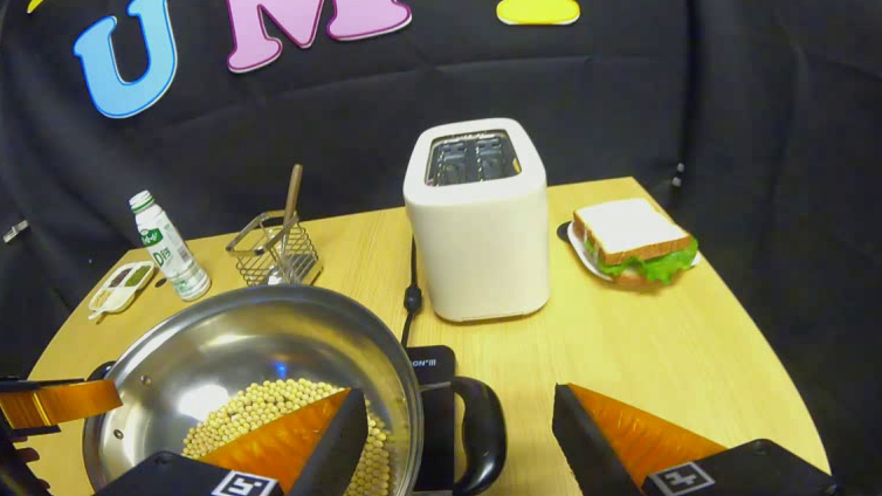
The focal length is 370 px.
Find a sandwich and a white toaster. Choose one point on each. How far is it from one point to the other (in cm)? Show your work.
Sandwich: pixel (636, 243), depth ≈ 33.8 cm
White toaster: pixel (476, 173), depth ≈ 31.3 cm
Offset in the image plane ≈ 17.6 cm
Depth offset = 33.8 − 31.3 = 2.5 cm
Total distance = √(offset in the image plane² + depth offset²) = √(17.6² + 2.5²) = 17.8 cm
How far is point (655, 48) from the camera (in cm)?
59.2
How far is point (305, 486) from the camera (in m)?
0.072
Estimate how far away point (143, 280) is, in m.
0.529
